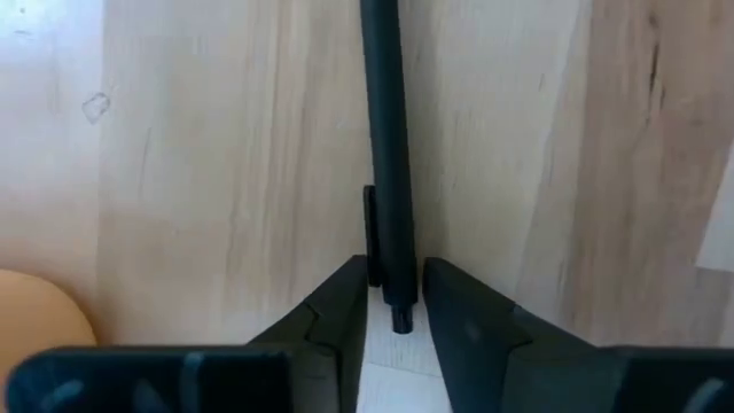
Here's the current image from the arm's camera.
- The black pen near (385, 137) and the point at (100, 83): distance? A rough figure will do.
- 87 mm.
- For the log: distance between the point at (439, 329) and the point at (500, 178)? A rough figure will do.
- 41 mm.
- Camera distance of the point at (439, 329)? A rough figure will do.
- 89 mm.
